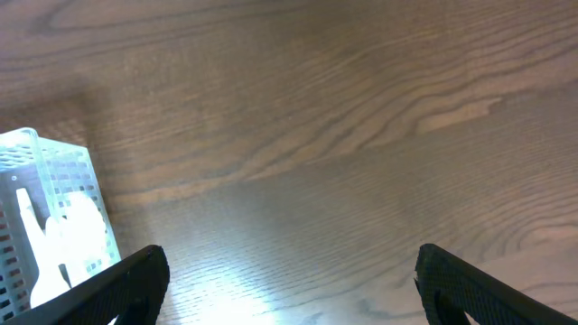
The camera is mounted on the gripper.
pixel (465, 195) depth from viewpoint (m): 0.370
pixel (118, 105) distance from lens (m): 0.355
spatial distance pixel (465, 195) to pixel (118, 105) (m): 0.447
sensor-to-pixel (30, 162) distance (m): 0.340
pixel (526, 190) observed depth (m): 0.374
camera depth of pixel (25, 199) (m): 0.339
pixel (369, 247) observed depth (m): 0.364
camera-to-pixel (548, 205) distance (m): 0.374
